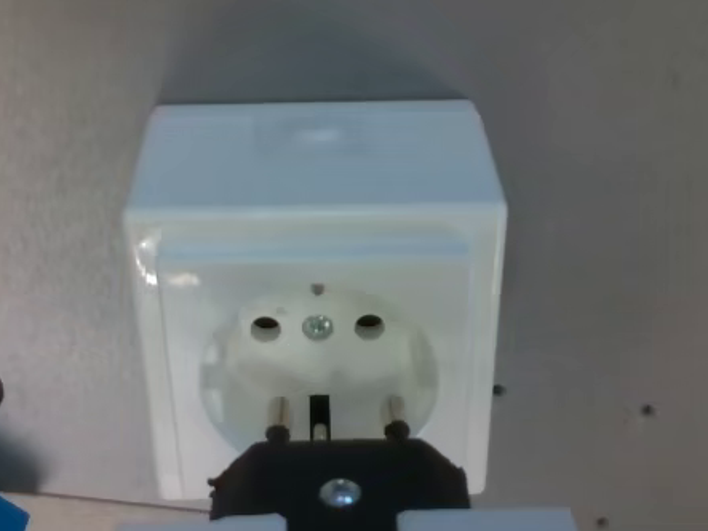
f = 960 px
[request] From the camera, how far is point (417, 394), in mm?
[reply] 169 mm
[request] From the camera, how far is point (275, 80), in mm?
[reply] 187 mm
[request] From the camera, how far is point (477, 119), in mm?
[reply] 183 mm
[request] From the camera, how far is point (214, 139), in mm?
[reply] 173 mm
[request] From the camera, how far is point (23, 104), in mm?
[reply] 187 mm
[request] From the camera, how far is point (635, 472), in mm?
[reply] 240 mm
